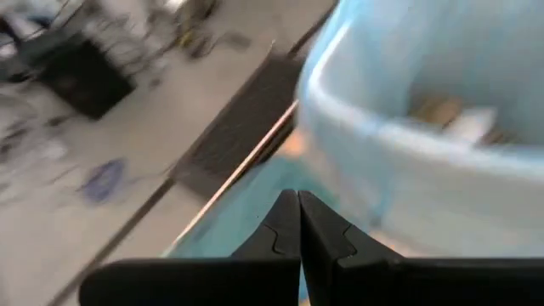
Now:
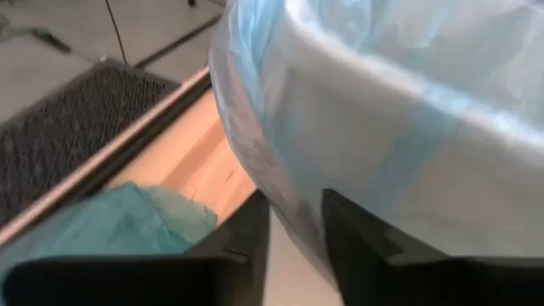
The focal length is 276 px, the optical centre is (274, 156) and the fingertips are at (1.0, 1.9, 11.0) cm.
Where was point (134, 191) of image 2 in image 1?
[285, 163]
